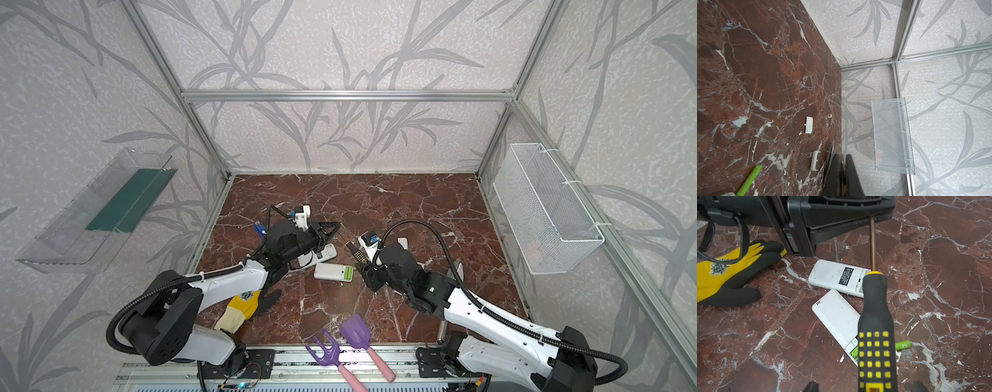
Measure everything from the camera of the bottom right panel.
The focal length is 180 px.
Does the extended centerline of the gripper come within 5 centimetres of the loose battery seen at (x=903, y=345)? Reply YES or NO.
NO

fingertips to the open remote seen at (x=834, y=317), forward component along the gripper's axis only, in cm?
18.5 centimetres

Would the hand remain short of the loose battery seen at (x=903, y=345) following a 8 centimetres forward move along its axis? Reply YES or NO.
YES

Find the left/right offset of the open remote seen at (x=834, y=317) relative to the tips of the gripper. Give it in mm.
43 millimetres to the left

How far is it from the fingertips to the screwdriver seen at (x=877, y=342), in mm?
25 millimetres

